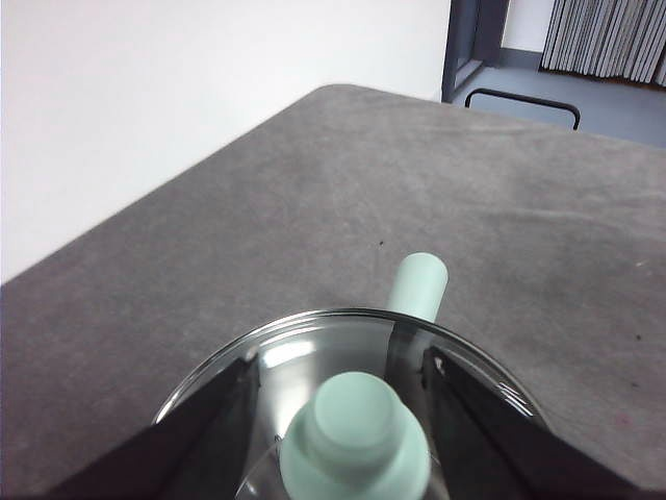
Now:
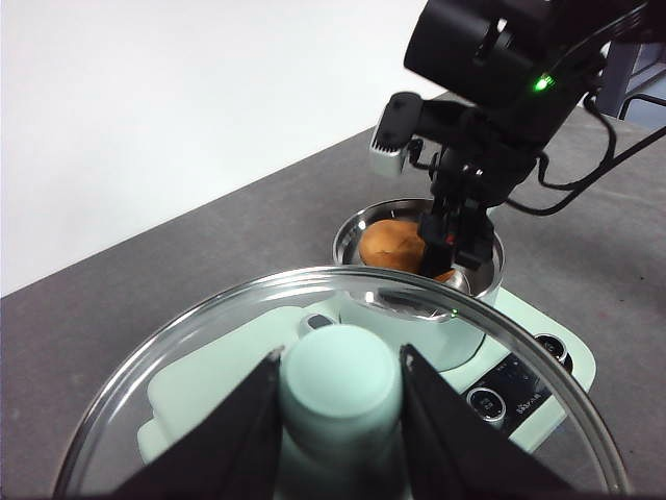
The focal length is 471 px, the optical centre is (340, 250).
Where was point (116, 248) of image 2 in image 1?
out of view
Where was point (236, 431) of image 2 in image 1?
on the gripper
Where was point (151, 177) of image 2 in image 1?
out of view
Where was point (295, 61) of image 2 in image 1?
[36, 76]
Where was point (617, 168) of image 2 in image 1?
[529, 176]
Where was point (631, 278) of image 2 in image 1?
[625, 341]
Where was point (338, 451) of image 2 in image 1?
moved
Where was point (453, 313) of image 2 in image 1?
moved
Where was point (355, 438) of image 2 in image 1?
moved
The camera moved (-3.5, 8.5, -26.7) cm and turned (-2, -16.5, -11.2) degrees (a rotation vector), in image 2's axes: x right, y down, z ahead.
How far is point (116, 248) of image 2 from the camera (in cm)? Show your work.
Match in image 1: out of view, so can't triangulate
Depth ≈ 68.9 cm
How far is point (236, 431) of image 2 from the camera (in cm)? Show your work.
Match in image 1: it moves with the camera, so can't triangulate
Depth ≈ 8.4 cm
